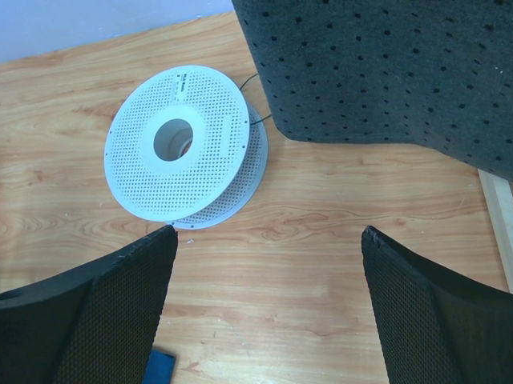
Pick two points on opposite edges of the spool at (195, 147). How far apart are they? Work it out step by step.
Actual size ≈ 20.7 cm
Endpoints: (111, 126), (265, 166)
Apparent size = √((265 - 111)² + (166 - 126)²) = 159 px
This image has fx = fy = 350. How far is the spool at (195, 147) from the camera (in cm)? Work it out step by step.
Depth = focal length · actual size / apparent size = 350 · 20.7 / 159 = 45.6 cm
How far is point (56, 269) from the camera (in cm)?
49.8
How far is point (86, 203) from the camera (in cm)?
51.2
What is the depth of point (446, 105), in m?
0.255
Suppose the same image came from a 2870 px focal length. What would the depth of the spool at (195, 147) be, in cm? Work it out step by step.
Depth = focal length · actual size / apparent size = 2870 · 20.7 / 159 = 373.6 cm
